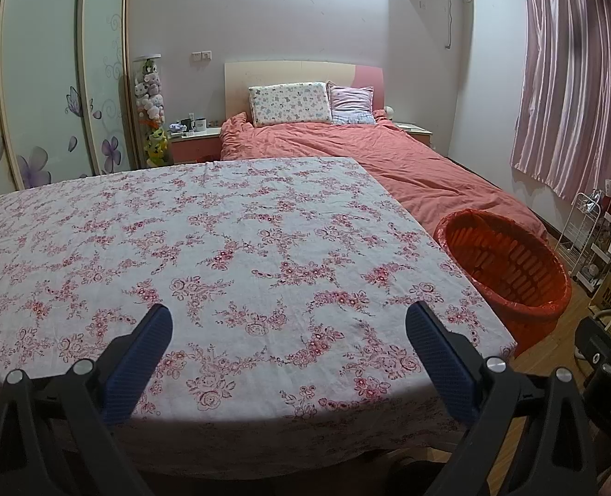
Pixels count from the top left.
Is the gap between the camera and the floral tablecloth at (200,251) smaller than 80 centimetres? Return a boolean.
True
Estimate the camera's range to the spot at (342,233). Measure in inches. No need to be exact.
15 inches.
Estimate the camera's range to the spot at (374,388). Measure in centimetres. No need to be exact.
21 centimetres.
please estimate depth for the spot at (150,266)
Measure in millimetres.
309 millimetres.
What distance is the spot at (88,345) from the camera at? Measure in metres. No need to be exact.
0.20 metres.
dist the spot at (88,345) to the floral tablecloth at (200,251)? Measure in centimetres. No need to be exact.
18 centimetres.
